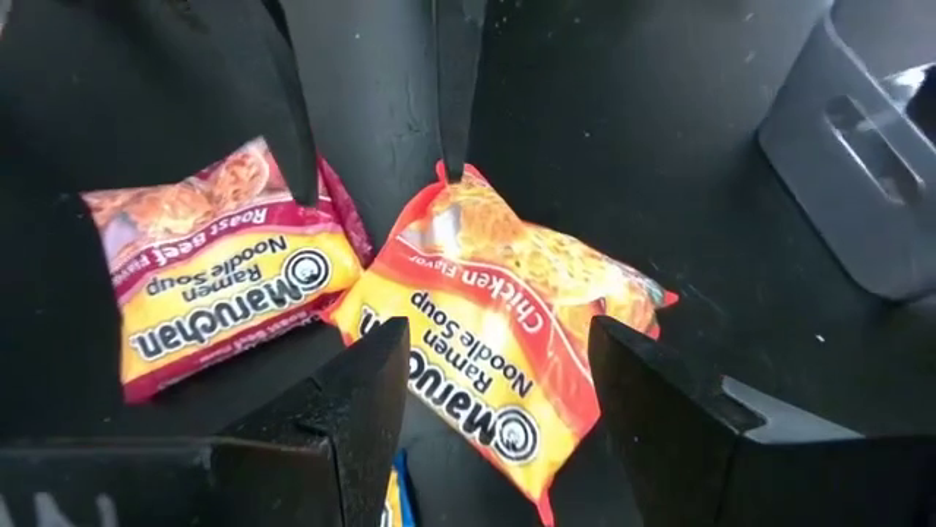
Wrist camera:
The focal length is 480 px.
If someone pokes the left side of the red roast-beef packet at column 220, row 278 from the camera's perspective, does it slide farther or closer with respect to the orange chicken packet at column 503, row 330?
closer
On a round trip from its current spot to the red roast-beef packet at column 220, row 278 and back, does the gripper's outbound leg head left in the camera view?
yes
